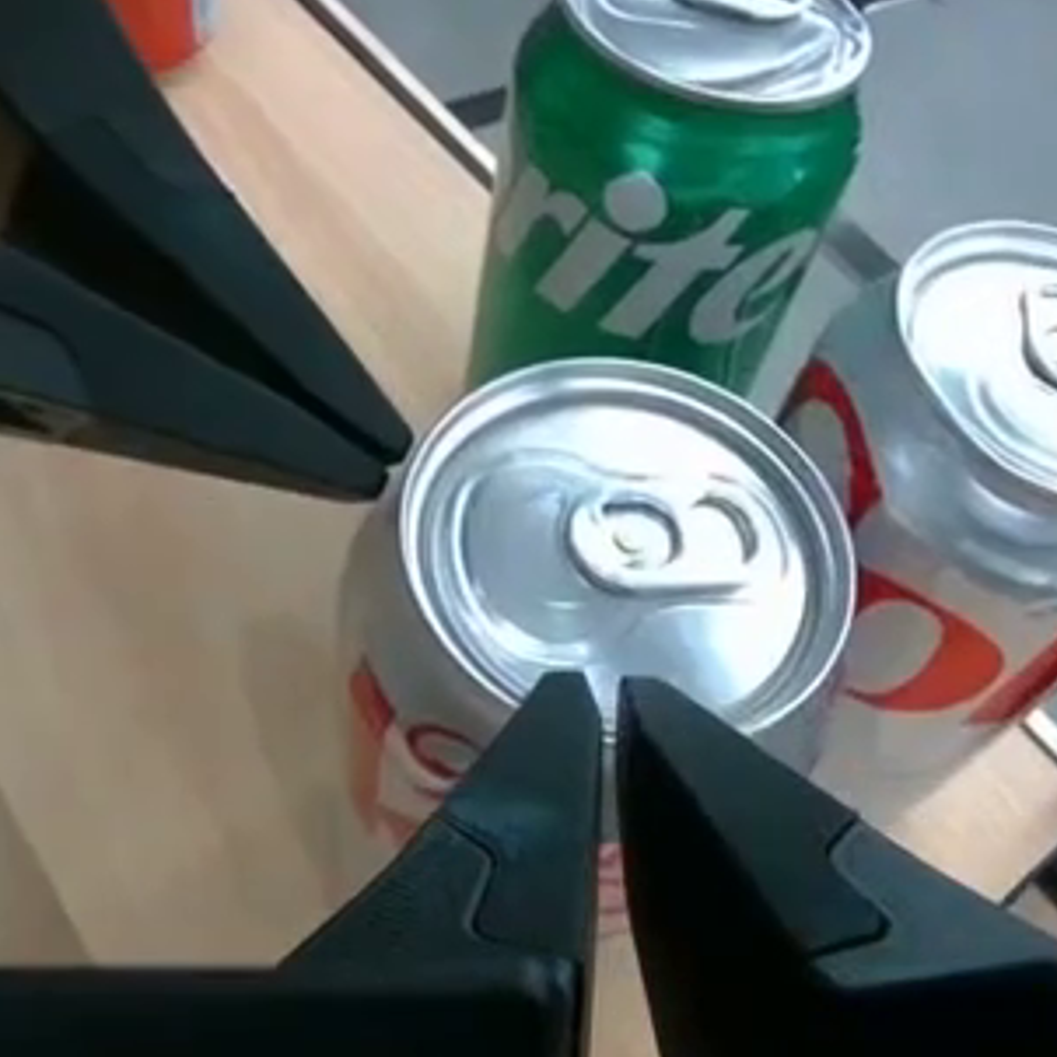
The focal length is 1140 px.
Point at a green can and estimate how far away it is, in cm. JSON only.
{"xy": [694, 54], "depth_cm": 18.5}
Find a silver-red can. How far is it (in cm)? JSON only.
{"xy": [1023, 407], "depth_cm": 15.3}
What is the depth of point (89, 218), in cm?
11.4
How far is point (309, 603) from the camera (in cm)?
26.0
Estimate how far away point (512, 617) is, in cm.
12.6
